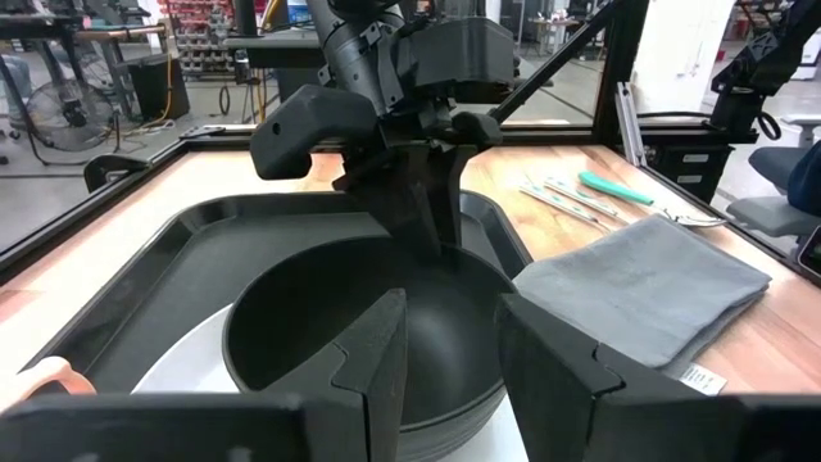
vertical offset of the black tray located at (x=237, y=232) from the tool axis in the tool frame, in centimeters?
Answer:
Down 10.1 cm
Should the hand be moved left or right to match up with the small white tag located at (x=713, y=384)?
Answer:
Right
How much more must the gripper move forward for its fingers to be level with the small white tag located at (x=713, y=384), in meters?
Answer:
Around 0.126 m
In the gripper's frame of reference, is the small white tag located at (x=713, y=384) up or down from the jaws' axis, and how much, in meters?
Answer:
Down 0.131 m
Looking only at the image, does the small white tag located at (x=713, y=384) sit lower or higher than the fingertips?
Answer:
Lower
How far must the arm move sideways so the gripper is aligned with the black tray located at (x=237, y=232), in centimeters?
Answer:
Left 20.9 cm
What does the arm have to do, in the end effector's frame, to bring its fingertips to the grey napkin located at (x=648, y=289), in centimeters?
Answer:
Right 18.0 cm, then down 10.2 cm, then forward 20.6 cm
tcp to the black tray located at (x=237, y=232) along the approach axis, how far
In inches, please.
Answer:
Around 13.4 in
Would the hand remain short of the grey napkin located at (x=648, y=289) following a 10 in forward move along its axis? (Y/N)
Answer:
N
